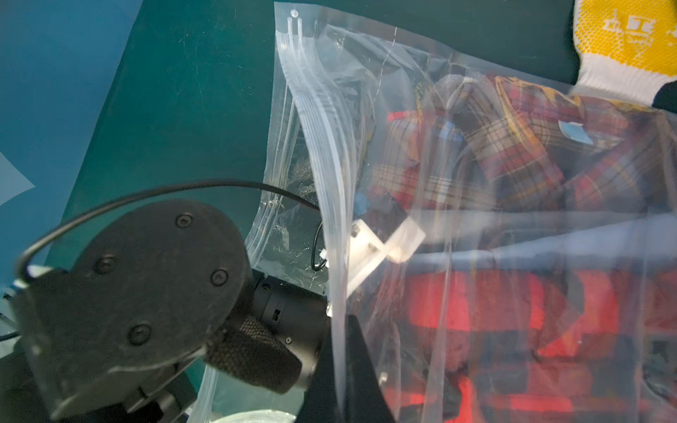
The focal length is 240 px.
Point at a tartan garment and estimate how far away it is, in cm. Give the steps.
Location: (485, 154)
Edge pixels: (524, 82), (524, 211)
Apparent span = 211 - 82 = 129 px
Real span ≈ 14.3 cm
Distance = focal length · real span / apparent span = 240 · 14.3 / 129 = 26.6 cm
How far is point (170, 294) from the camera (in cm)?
8.4
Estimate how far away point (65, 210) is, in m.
0.393
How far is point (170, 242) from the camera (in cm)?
9.2
